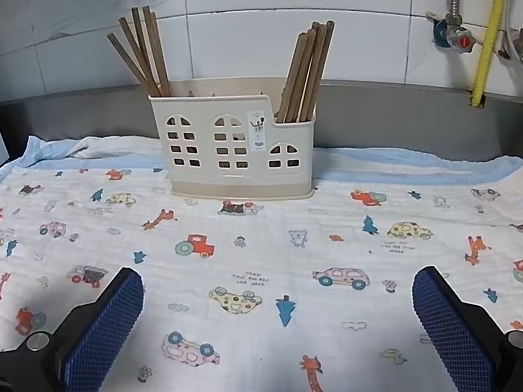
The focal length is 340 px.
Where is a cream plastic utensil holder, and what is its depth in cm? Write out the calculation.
Position in the image: (222, 143)
Edge pixels: (160, 140), (312, 137)
Span in pixels = √((312 − 160)² + (140 − 137)²) = 152 px
True span ≈ 18.8 cm
Distance = focal length × true span ÷ span in pixels = 340 × 18.8 ÷ 152 = 42.1 cm
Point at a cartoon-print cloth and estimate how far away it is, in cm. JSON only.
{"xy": [277, 378], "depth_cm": 23.6}
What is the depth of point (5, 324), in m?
0.252
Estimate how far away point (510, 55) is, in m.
0.411
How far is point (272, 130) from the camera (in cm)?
38.0
